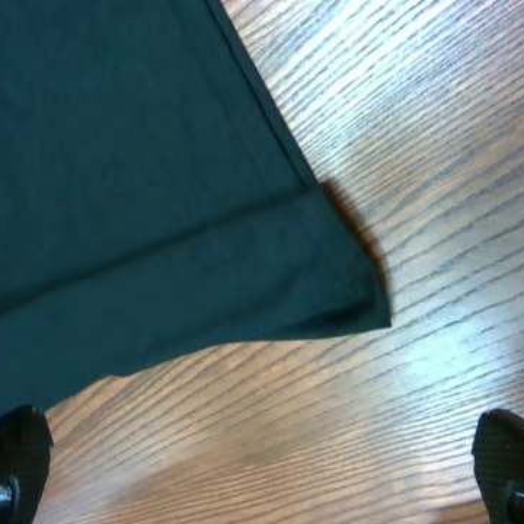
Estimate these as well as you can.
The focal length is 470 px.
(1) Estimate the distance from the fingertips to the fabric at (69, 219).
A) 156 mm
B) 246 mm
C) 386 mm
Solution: B
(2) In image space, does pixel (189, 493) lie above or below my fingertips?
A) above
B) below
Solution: B
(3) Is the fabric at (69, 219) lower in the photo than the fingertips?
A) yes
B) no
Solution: B
